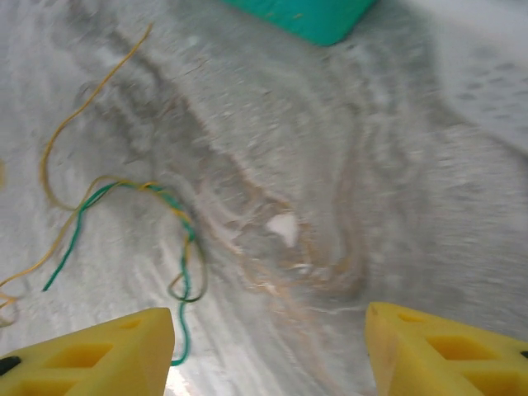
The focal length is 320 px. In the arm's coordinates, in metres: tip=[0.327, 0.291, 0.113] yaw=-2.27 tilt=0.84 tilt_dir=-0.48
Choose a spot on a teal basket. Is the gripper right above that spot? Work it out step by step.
Teal basket: at (323, 22)
Going straight down, the gripper lands at: (307, 321)
Gap right in the image ~ 0.026 m
Gap up in the image ~ 0.173 m
Image right, in the arm's axes = (cos(yaw), sin(yaw)) = (cos(-2.27), sin(-2.27)) = (-0.644, -0.765)
Image up, in the arm's axes = (-sin(yaw), cos(yaw)) = (0.765, -0.644)
Move = gap right * image right + gap up * image up = 0.026 * (-0.644, -0.765) + 0.173 * (0.765, -0.644) = (0.116, -0.131) m
Target = tip + move = (0.327, 0.291) + (0.116, -0.131) = (0.443, 0.160) m
Distance to move = sqrt(0.116**2 + (-0.131)**2) = 0.175 m
Lined up (within 0.02 m)? 0.175 >= 0.02, so no
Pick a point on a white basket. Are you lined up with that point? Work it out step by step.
White basket: at (481, 35)
Going straight down, the gripper lands at: (307, 321)
Gap right in the image ~ 0.120 m
Gap up in the image ~ 0.164 m
Image right, in the arm's axes = (cos(yaw), sin(yaw)) = (cos(-2.27), sin(-2.27)) = (-0.644, -0.765)
Image up, in the arm's axes = (-sin(yaw), cos(yaw)) = (0.765, -0.644)
Move = gap right * image right + gap up * image up = 0.120 * (-0.644, -0.765) + 0.164 * (0.765, -0.644) = (0.048, -0.197) m
Target = tip + move = (0.327, 0.291) + (0.048, -0.197) = (0.375, 0.094) m
Distance to move = sqrt(0.048**2 + (-0.197)**2) = 0.203 m
Lined up (within 0.02 m)? 0.203 >= 0.02, so no
